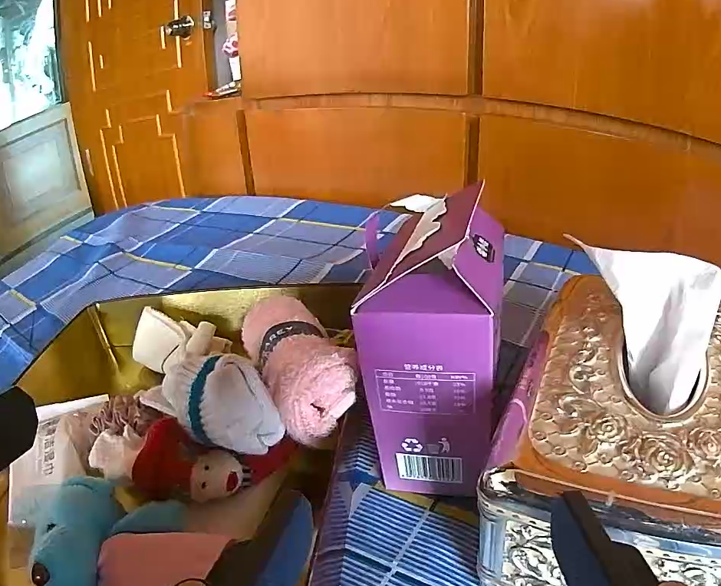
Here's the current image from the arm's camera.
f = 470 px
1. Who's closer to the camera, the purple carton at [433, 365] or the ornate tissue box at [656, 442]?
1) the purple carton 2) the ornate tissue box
2) the ornate tissue box
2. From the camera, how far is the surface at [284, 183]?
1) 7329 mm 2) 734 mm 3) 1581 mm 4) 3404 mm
2) 734 mm
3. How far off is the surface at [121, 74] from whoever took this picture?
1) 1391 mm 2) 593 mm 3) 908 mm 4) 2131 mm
1) 1391 mm
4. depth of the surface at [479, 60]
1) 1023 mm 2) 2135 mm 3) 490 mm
3) 490 mm
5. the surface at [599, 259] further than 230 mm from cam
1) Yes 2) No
2) No
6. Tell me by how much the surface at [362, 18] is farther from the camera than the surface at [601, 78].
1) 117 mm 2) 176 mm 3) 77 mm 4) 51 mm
1) 117 mm
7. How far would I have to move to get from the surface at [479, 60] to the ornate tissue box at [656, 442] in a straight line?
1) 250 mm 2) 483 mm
2) 483 mm
